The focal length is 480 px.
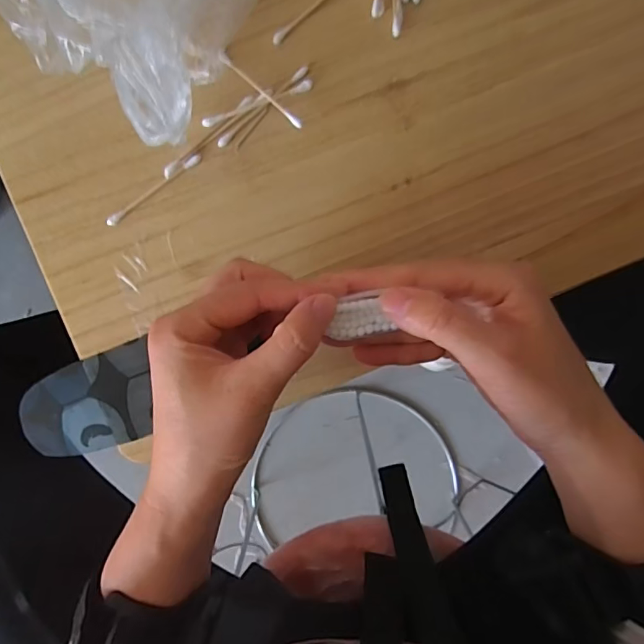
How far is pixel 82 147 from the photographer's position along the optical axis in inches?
11.60

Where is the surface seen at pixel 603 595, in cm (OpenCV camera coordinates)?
(13.9, 13.5, 25.1)

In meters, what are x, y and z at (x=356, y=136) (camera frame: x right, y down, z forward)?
(0.021, -0.116, 0.294)

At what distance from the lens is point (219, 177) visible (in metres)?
0.296

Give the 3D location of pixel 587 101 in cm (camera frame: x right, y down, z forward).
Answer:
(16.1, -13.5, 29.4)

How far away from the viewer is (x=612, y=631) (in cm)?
25.4

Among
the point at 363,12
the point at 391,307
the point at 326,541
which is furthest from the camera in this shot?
the point at 326,541

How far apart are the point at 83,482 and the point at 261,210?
0.267m

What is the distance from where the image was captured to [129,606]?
21.4cm

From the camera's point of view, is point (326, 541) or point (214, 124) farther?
point (326, 541)

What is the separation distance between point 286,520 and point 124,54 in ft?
2.557

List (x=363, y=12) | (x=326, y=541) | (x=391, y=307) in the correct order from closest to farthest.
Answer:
1. (x=391, y=307)
2. (x=363, y=12)
3. (x=326, y=541)

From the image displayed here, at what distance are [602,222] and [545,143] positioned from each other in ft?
0.196

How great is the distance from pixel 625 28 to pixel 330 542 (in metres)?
0.419

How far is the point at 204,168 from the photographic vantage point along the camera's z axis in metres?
0.295

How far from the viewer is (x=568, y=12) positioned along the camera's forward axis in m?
0.287

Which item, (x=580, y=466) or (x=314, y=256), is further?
(x=314, y=256)

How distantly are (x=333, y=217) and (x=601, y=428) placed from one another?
0.180 meters

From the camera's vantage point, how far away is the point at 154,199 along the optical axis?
297 mm

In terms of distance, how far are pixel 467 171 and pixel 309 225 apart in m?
0.103

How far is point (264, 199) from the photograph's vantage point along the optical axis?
297mm

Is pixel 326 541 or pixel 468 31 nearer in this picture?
pixel 468 31

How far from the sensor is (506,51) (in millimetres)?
289
